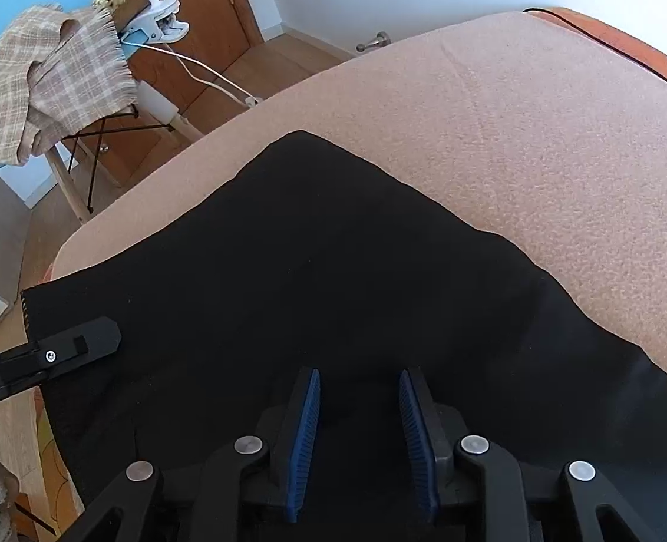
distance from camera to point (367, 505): 10.3 cm.
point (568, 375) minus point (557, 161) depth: -5.8 cm.
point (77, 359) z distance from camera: 13.5 cm.
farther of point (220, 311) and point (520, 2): Point (520, 2).
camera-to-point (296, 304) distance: 15.1 cm.
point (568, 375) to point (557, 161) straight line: 11.8 cm.
